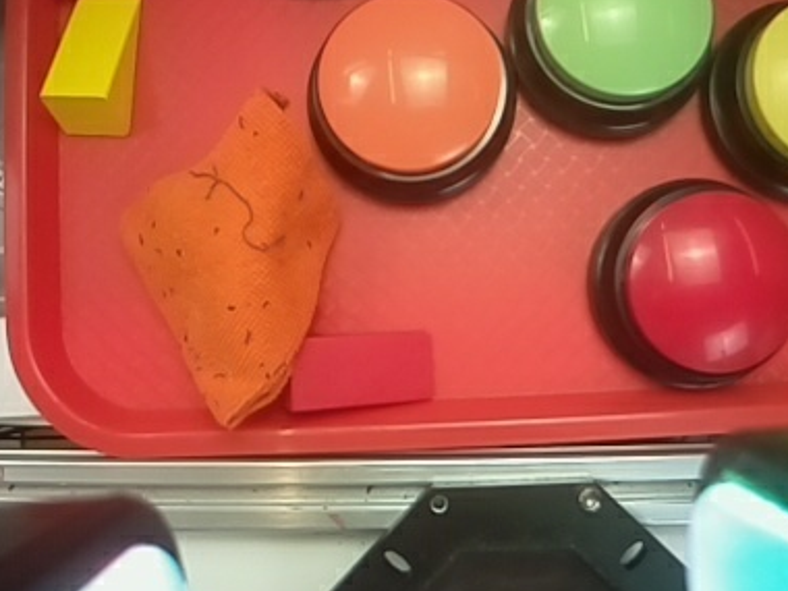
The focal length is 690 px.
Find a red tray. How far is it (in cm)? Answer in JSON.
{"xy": [509, 378], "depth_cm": 29.7}
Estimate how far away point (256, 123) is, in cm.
25.2
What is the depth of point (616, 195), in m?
0.300
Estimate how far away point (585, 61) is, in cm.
26.8
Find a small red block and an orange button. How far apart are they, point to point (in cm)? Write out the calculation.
Small red block: pixel (361, 370), depth ~ 28.4 cm
Orange button: pixel (411, 88), depth ~ 26.5 cm
Difference in the image plane ~ 11.3 cm
Depth difference = 28.4 - 26.5 = 1.9 cm
Total distance = sqrt(difference in the image plane**2 + depth difference**2) = sqrt(11.3**2 + 1.9**2) = 11.5 cm
